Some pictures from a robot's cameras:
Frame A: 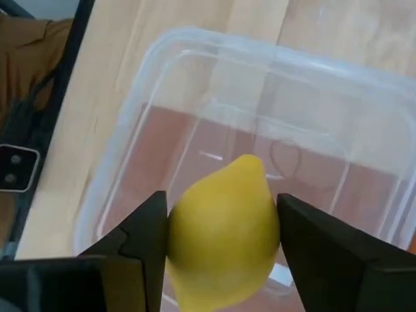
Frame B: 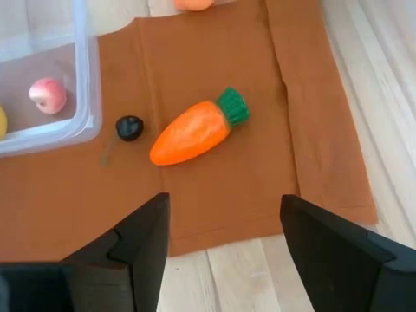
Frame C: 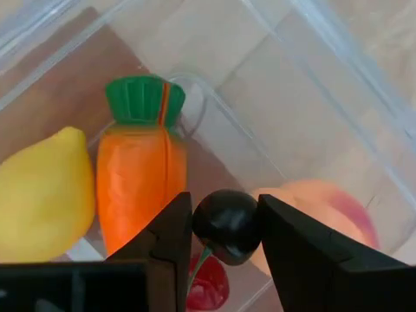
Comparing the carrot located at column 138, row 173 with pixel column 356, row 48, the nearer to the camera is the carrot located at column 138, row 173.
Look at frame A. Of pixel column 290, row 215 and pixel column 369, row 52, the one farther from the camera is pixel column 369, row 52.
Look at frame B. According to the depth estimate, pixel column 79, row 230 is 252 millimeters from the camera.
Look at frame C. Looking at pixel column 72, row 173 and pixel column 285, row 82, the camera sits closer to pixel column 72, row 173.
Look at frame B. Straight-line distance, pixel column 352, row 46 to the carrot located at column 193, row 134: 174 millimeters.
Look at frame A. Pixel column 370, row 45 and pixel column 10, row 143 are 307 millimeters apart.
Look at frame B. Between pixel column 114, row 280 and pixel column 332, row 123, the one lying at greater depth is pixel column 332, row 123.
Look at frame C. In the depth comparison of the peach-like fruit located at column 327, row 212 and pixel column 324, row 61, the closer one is the peach-like fruit located at column 327, row 212.
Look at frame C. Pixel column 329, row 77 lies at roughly 159 millimeters from the camera.
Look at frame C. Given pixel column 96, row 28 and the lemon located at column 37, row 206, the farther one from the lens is pixel column 96, row 28.
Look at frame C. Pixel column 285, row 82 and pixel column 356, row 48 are 48 millimeters apart.
